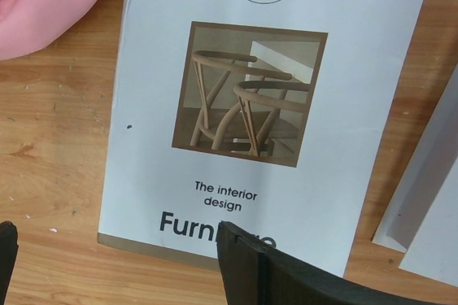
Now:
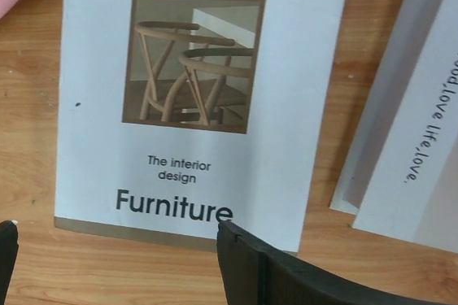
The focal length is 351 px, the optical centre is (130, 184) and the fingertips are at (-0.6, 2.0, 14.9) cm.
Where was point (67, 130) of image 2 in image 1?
[118, 150]
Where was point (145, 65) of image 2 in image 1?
[199, 93]
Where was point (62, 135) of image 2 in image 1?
[111, 154]
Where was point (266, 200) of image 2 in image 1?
[312, 232]
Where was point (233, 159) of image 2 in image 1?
[281, 190]
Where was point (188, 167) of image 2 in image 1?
[234, 196]
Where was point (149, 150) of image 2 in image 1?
[196, 175]
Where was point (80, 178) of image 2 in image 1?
[126, 198]
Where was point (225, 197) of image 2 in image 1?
[270, 227]
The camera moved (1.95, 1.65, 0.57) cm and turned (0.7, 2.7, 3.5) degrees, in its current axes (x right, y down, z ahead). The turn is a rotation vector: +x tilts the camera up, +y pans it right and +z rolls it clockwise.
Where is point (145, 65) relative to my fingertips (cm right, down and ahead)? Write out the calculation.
Same point in image 1: (199, 93)
Lens distortion: small
Without the rotation = (199, 93) rotated by (-0.7, -2.7, -3.5) degrees = (176, 95)
Parallax in x = 176 - 145 = 31 px
Pixels from centre = 176 - 130 = 46 px
Depth = (focal length · move right - pixels from centre · move ahead) / parallax = (351 · 1.95 - 46 · 0.57) / 31 = (684.45 - 26.22) / 31 = 658.23 / 31 = 21.2 cm
Right of the camera = (x - centre x) · depth / focal length = (145 - 130) · 21.2 / 351 = 0.9 cm
Down from the camera = (y - centre y) · depth / focal length = (65 - 184) · 21.2 / 351 = -7.2 cm
Offset = (right, down, depth) - fingertips = (0.9, -7.2, 21.2) - (-0.6, 2.0, 14.9) = (1.5, -9.2, 6.3) cm
Between the fingers? no
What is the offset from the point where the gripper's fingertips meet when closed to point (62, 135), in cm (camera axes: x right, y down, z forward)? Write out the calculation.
Same point in image 1: (111, 154)
Lens distortion: small
Without the rotation = (111, 154) rotated by (-0.7, -2.7, -3.5) degrees = (93, 160)
Parallax in x = 93 - 62 = 31 px
Pixels from centre = 93 - 130 = -37 px
Depth = (focal length · move right - pixels from centre · move ahead) / parallax = (351 · 1.95 - (-37) · 0.57) / 31 = (684.45 - (-21.09)) / 31 = 705.54 / 31 = 22.8 cm
Right of the camera = (x - centre x) · depth / focal length = (62 - 130) · 22.8 / 351 = -4.4 cm
Down from the camera = (y - centre y) · depth / focal length = (135 - 184) · 22.8 / 351 = -3.2 cm
Offset = (right, down, depth) - fingertips = (-4.4, -3.2, 22.8) - (-0.6, 2.0, 14.9) = (-3.8, -5.2, 7.9) cm
Between the fingers? no
